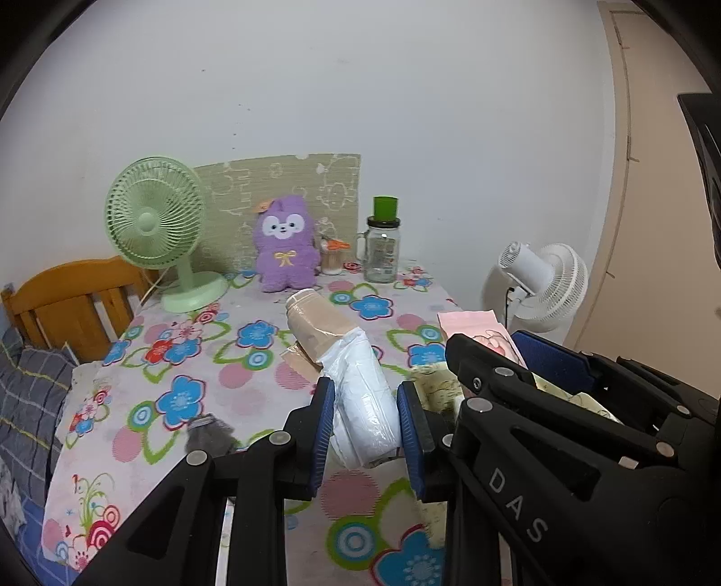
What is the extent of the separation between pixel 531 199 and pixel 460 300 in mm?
434

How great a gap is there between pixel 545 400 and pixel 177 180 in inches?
20.68

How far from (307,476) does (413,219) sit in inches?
28.77

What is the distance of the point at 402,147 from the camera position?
1.976 feet

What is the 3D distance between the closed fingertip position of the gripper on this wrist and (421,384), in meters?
0.13

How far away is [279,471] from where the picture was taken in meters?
0.07

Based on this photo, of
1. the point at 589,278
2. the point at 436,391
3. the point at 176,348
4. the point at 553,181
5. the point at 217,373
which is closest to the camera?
the point at 436,391

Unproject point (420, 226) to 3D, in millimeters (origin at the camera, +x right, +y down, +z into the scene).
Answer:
(158, -244, 727)

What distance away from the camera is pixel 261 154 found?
21.28 inches

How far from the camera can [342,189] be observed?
2.084 feet

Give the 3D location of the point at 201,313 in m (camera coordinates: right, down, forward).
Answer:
(-0.332, -0.004, 0.500)

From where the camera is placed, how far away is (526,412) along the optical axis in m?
0.07

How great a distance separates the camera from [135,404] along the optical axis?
0.29m

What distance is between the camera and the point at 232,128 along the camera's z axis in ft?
1.59

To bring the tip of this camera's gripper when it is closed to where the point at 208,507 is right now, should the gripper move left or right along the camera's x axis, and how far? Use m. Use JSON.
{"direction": "left", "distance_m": 0.039}

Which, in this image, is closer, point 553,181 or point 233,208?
point 233,208

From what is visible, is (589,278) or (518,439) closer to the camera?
(518,439)

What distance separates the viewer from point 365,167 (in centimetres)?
61.4

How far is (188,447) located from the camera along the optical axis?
0.734 feet

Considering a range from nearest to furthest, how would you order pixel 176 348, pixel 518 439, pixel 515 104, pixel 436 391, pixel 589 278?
pixel 518 439, pixel 436 391, pixel 176 348, pixel 515 104, pixel 589 278

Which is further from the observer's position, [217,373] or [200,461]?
[217,373]

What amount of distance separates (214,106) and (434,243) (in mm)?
700

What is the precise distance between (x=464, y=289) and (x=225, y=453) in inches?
32.61

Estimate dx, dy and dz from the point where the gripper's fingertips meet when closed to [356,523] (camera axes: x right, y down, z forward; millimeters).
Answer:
(-6, 160, 76)

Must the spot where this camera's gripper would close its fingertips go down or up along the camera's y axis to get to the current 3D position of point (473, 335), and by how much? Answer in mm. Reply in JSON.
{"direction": "up", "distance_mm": 24}

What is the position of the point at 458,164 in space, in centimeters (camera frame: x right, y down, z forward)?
(26.2, -41.3, 64.8)

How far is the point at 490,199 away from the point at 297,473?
2.821 feet
